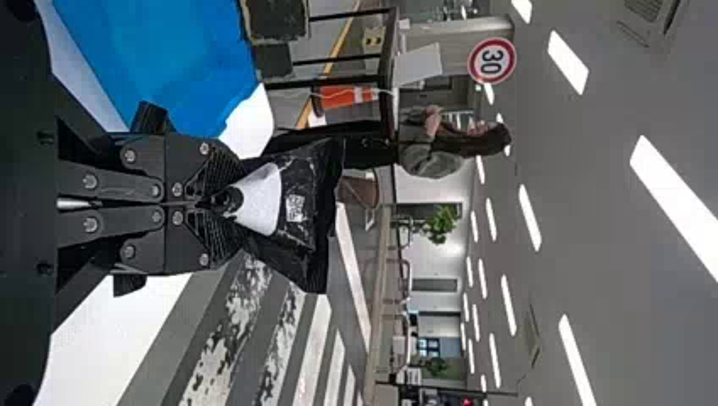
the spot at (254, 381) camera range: 2.3 meters
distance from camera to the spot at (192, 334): 1.8 meters
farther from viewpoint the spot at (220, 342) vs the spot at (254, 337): the spot at (254, 337)
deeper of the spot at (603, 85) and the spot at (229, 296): the spot at (603, 85)
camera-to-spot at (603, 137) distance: 3.2 meters
